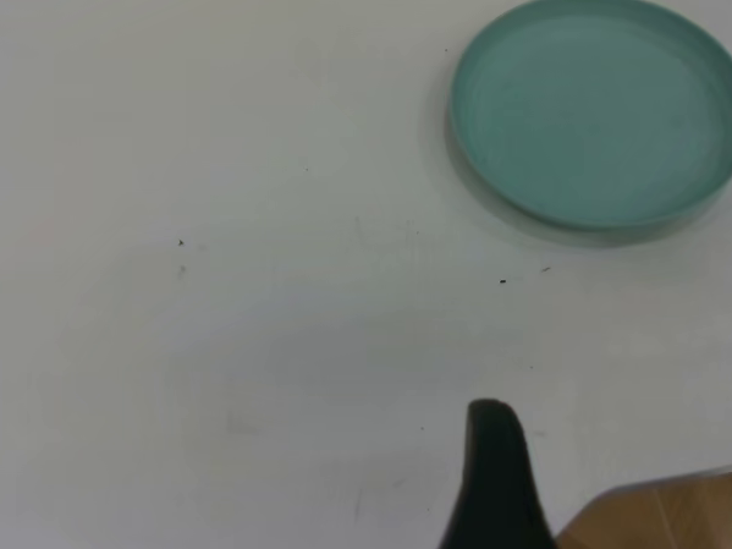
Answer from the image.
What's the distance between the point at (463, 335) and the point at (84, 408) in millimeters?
230
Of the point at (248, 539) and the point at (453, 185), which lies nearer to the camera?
point at (248, 539)
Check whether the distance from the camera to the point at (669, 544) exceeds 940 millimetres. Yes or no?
no
